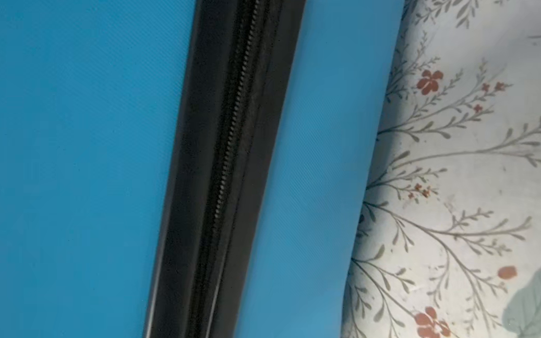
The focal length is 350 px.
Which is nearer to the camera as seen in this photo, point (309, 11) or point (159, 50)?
point (159, 50)

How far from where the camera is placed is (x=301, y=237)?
15.2 centimetres

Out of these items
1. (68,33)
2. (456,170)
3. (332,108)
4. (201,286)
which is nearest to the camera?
(68,33)

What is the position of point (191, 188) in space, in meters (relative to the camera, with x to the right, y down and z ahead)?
(-0.025, 0.006, 0.120)

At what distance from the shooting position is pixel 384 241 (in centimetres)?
20.3

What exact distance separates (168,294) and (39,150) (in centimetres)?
5.5

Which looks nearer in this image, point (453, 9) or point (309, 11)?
point (309, 11)

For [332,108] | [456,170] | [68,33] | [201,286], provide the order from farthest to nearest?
[456,170] > [332,108] > [201,286] > [68,33]

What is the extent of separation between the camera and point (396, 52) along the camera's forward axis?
8.24 inches

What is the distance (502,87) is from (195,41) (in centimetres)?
14.3

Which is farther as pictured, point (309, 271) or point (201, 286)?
point (309, 271)

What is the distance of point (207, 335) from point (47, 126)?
0.080 meters

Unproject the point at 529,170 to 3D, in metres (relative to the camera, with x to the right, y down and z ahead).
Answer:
(0.119, 0.001, 0.145)

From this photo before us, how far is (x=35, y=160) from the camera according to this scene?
3.99 inches

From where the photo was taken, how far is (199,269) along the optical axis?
0.413ft

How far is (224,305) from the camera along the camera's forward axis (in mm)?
131

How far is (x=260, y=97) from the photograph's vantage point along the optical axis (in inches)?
4.86

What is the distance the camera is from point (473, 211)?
0.536ft

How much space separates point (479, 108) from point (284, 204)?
112 mm

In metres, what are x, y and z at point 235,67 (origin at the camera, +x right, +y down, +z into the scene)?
(-0.010, -0.031, 0.120)

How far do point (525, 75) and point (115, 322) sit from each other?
0.192 m

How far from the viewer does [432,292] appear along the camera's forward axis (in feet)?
0.576

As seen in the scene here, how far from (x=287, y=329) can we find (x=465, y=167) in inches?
4.58
